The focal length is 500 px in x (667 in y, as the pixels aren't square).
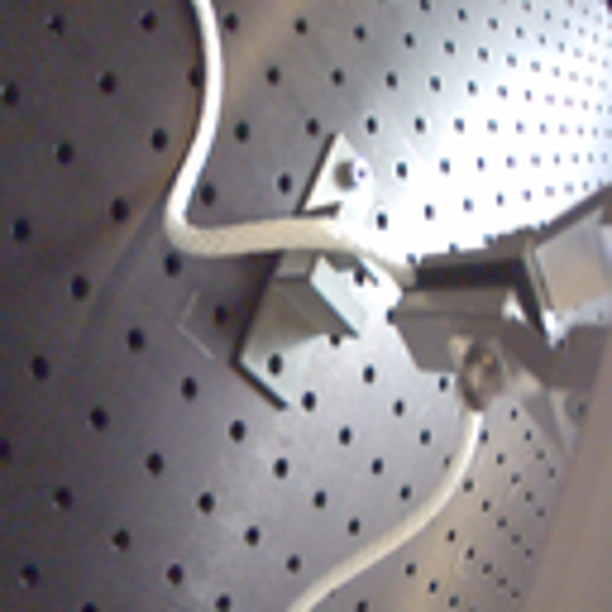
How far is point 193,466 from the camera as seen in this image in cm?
18.2

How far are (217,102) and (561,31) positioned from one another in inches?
12.61

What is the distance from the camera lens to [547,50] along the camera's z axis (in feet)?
1.111

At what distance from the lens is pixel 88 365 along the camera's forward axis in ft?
0.520

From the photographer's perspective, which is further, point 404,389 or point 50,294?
point 404,389

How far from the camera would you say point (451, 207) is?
0.267 meters

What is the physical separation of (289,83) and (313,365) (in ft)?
0.297

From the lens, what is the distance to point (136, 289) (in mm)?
168

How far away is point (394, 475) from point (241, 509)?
0.086 metres

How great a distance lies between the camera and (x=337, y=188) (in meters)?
0.216

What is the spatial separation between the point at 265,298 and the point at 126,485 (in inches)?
2.95

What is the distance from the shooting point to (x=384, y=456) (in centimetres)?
24.0

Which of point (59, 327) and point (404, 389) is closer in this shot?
point (59, 327)

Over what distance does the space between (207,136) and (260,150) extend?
0.085 ft

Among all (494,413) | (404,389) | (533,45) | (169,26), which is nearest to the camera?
(169,26)

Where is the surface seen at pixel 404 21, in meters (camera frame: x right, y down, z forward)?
(0.049, -0.114, 0.244)

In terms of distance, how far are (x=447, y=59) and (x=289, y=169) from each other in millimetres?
123

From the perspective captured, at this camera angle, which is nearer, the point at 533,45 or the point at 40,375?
the point at 40,375

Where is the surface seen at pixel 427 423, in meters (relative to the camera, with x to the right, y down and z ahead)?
(0.062, 0.045, 0.258)

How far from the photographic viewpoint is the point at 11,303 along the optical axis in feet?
0.469

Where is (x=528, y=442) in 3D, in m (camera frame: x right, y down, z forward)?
(0.152, 0.069, 0.324)

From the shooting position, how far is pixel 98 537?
0.160m

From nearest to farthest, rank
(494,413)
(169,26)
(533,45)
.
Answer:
(169,26)
(494,413)
(533,45)
